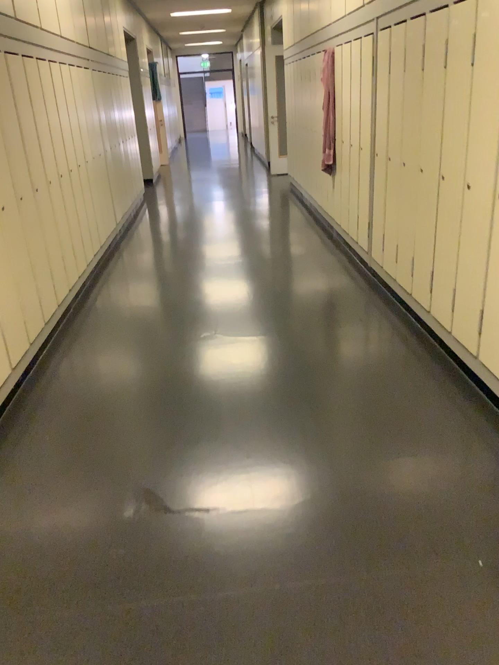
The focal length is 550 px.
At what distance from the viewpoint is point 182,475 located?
230 centimetres

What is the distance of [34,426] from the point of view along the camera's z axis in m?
2.73

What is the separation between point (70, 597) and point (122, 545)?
25 centimetres

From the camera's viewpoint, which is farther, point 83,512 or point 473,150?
point 473,150

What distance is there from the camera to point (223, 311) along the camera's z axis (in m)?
3.94

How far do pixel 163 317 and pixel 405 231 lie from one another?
1.74 meters

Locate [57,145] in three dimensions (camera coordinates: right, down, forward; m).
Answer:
(-1.39, -1.31, 4.03)

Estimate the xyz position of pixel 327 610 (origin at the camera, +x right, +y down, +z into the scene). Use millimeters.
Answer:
(238, 858, 1663)

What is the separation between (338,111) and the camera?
4.97 meters

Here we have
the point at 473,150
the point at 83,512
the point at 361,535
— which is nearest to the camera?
the point at 361,535

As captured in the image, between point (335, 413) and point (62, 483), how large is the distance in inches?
49.8

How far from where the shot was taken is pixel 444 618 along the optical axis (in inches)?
63.3

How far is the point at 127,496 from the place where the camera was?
7.24 feet

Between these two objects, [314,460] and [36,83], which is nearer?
[314,460]

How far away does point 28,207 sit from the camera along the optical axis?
3.30m

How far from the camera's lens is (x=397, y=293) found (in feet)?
12.8

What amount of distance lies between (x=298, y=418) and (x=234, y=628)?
114 cm

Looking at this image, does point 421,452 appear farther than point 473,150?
No

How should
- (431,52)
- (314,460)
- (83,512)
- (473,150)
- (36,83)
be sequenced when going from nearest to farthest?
1. (83,512)
2. (314,460)
3. (473,150)
4. (431,52)
5. (36,83)

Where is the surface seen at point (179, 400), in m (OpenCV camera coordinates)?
(-0.36, 0.39, 2.87)

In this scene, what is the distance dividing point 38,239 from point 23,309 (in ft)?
1.79

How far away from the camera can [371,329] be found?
3.49 metres

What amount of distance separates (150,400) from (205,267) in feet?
7.40
